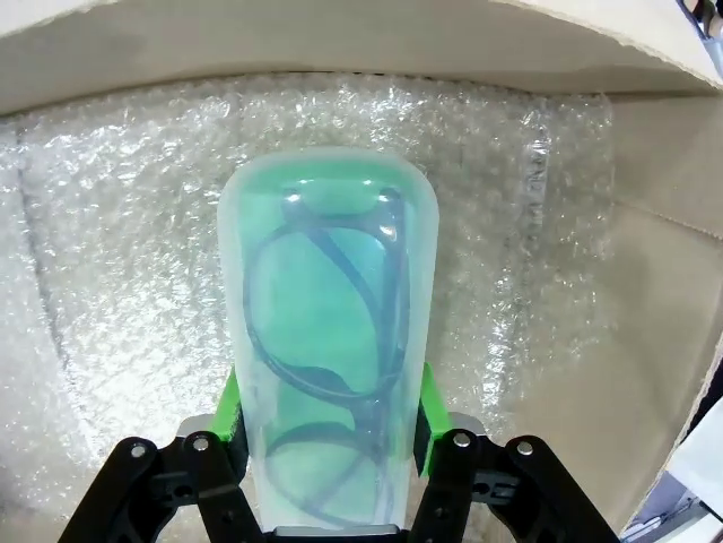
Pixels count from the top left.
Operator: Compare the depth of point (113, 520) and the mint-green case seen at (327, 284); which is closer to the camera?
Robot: Point (113, 520).
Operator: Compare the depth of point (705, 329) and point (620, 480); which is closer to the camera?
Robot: Point (705, 329).
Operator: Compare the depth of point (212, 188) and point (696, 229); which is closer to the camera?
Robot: Point (696, 229).
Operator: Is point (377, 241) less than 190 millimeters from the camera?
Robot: Yes.
